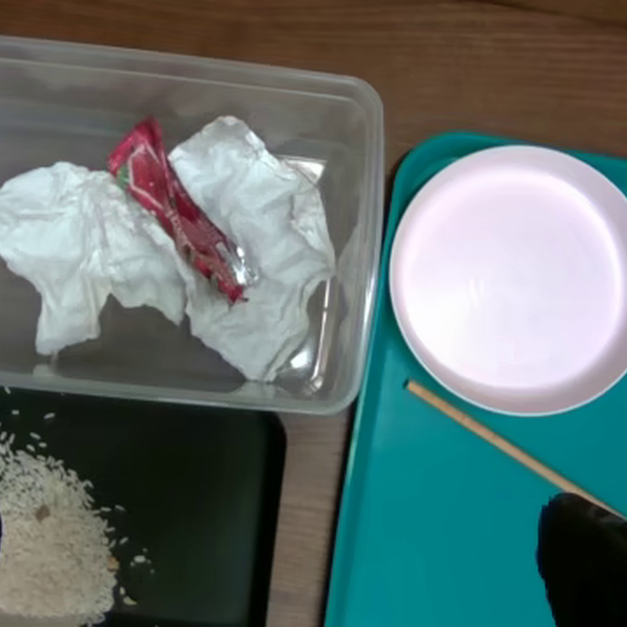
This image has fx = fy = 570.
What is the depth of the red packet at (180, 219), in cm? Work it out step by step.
Actual span ≈ 12.6 cm
Opposite edges: (127, 137), (234, 300)
Span in pixels = √((234 − 127)² + (300 − 137)²) = 195 px
Distance from the camera = focal length × actual span ÷ span in pixels = 570 × 12.6 ÷ 195 = 36.8 cm
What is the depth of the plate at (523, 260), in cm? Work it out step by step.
Actual span ≈ 18.9 cm
Opposite edges: (524, 147), (524, 415)
Span in pixels = 415 − 147 = 268 px
Distance from the camera = focal length × actual span ÷ span in pixels = 570 × 18.9 ÷ 268 = 40.2 cm
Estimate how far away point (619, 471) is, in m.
0.400
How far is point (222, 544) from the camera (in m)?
0.388
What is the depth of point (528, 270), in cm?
40.8
